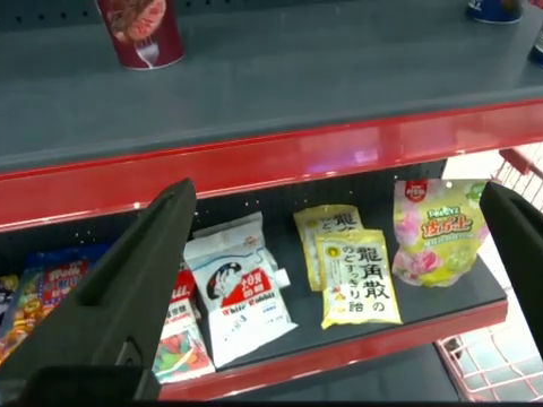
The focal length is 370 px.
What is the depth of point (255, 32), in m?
0.43
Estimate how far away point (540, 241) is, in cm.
9.9
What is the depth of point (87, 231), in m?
0.67
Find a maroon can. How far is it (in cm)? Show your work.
Location: (140, 24)
Opposite edges: (111, 37), (175, 24)
Size in the image = sqrt((175 - 111)^2 + (37 - 24)^2) = 65 px
True size ≈ 6.4 cm
Depth = focal length * true size / size in the image = 370 * 6.4 / 65 = 36.4 cm
